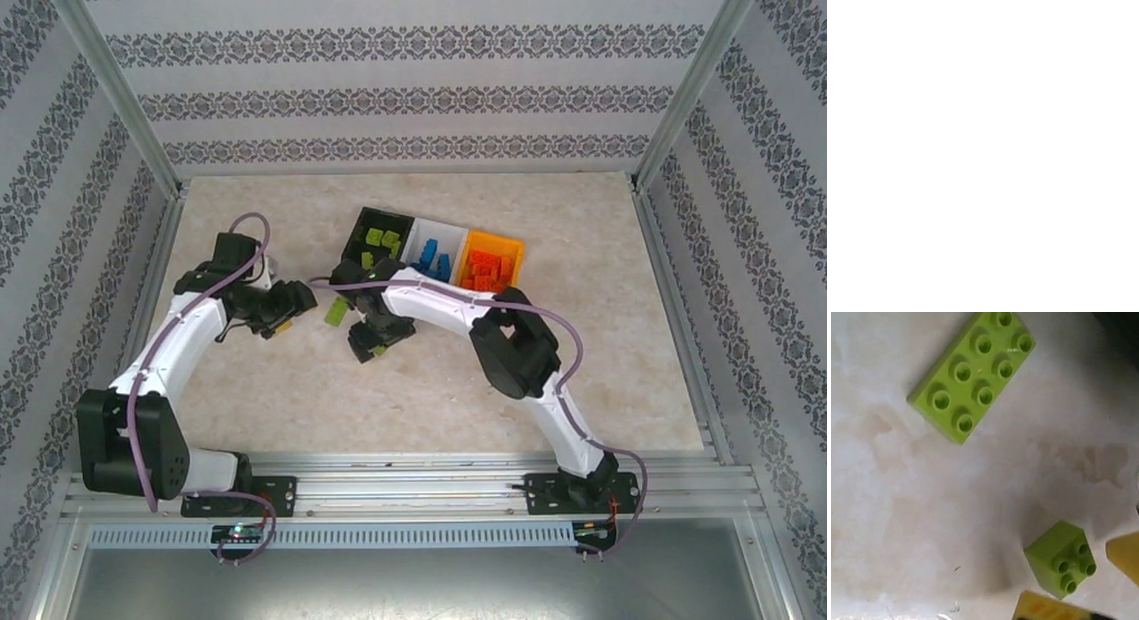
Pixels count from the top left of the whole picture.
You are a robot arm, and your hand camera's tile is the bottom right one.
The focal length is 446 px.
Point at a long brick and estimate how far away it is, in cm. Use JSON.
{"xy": [972, 369], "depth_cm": 20.1}
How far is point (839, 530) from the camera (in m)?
0.198
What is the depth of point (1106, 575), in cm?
30.7
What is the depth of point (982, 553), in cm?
24.5
